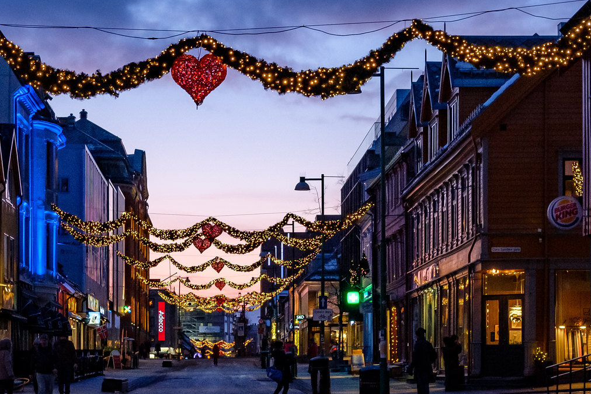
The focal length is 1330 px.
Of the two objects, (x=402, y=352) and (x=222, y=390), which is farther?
(x=402, y=352)

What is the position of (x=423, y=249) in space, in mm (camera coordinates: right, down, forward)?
(5370, 2201, 56185)

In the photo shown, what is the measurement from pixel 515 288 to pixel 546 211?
19.7ft

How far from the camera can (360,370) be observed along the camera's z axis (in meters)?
25.2

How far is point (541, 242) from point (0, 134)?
74.8ft

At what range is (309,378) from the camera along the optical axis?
5465 cm

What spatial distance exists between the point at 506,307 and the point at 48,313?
24.4 meters

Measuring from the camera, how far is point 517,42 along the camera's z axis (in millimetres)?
51063

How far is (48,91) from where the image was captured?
63.8 feet

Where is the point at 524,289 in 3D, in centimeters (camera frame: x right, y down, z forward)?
(702, 286, 4138)

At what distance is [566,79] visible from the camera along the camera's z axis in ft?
135

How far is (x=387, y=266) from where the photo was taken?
66.4 m

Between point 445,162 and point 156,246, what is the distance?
1841 cm

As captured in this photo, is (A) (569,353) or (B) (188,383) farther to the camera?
(B) (188,383)

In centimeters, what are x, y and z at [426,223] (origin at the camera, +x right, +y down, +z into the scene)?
(540, 108, 5552)

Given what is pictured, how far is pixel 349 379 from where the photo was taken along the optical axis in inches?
2061

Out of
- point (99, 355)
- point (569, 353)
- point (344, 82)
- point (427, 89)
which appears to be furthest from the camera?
point (99, 355)

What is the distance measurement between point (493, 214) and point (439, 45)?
21.8 metres

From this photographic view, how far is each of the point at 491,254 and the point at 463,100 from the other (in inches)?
277

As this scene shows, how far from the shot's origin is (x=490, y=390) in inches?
1529

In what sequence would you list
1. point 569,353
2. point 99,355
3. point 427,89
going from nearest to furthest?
point 569,353 < point 427,89 < point 99,355

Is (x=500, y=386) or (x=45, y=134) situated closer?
(x=500, y=386)

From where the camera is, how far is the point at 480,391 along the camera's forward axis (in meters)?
38.5
